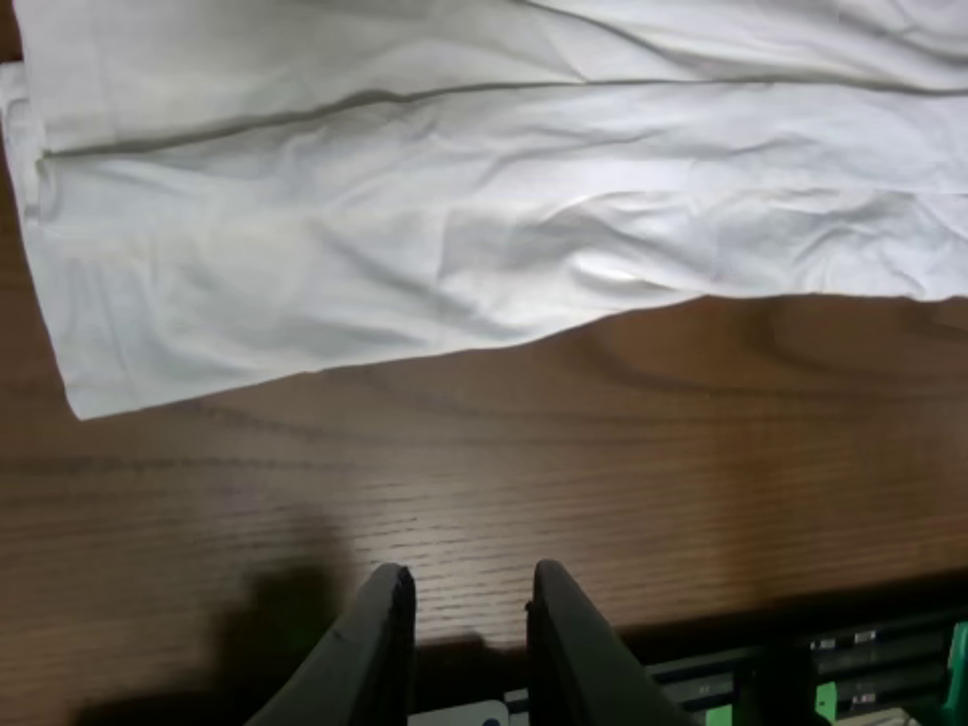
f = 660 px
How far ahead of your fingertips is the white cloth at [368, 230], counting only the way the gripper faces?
around 20.2 centimetres
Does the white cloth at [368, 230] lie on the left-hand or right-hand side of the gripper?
left
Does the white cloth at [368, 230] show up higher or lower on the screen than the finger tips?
higher
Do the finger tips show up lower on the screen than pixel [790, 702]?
no
